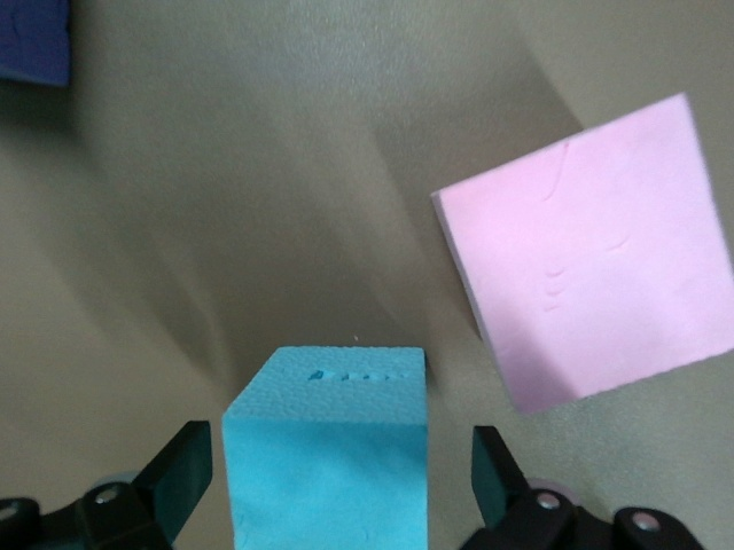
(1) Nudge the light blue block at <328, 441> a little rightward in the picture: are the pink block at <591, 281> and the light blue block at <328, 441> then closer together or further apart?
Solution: Closer together
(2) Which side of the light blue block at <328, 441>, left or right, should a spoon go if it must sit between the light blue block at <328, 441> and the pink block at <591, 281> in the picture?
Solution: Right
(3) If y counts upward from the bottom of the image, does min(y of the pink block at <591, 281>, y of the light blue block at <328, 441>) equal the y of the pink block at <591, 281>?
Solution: No
